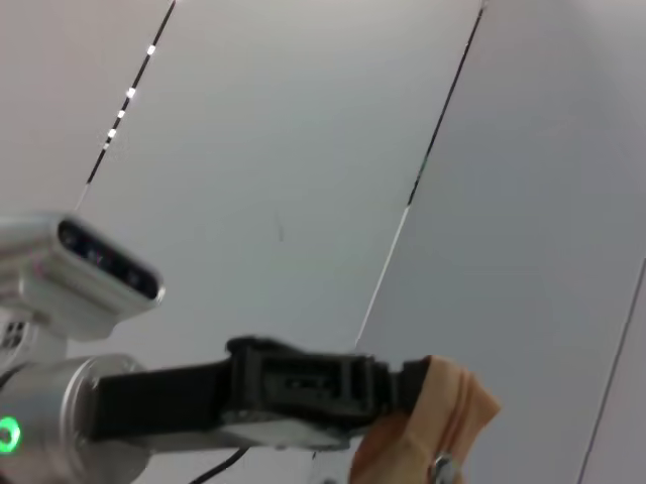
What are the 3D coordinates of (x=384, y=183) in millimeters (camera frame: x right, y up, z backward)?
(75, 83, -838)

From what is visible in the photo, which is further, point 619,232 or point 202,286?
point 202,286

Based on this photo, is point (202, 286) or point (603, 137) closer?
point (603, 137)

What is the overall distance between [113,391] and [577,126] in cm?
54.9

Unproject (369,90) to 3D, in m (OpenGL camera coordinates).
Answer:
(0.055, 0.207, -0.829)

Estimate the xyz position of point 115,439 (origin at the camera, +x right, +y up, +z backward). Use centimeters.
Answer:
(-8.7, -8.0, -25.2)

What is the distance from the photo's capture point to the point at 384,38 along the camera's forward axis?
835 millimetres

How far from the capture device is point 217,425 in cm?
22.8

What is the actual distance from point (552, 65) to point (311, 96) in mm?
298

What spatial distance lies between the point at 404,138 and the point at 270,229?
225 millimetres

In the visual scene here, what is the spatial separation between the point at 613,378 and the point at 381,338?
317mm

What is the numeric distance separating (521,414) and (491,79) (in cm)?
42.9

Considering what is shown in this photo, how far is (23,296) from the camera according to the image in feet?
0.975

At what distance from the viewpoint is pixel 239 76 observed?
0.786m

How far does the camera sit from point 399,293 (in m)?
0.791

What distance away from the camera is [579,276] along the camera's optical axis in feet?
1.882

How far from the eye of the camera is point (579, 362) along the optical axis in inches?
21.58

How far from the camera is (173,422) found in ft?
0.777

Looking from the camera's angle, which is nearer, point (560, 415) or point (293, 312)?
point (560, 415)

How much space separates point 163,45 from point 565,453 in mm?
632

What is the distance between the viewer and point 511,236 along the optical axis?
66.3 centimetres
